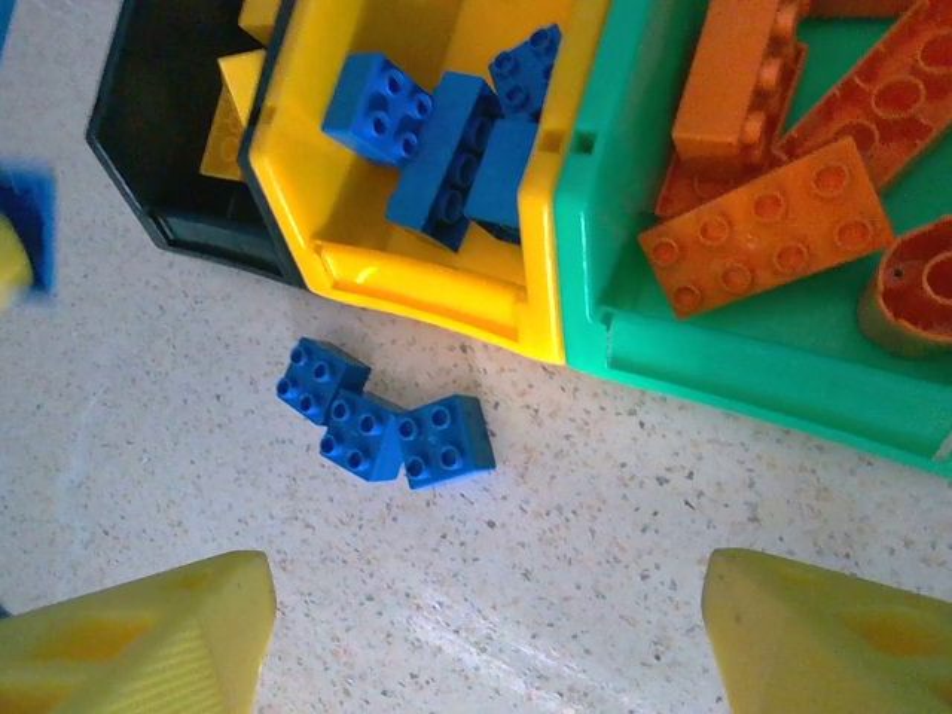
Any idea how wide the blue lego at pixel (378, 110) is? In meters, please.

0.035 meters

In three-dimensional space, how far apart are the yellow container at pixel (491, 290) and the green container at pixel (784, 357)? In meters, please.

0.091 meters

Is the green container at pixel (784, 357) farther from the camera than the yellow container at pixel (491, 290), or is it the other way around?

the yellow container

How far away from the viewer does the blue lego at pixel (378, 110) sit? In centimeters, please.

21.2 centimeters

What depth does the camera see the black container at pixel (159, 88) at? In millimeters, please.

283 millimeters

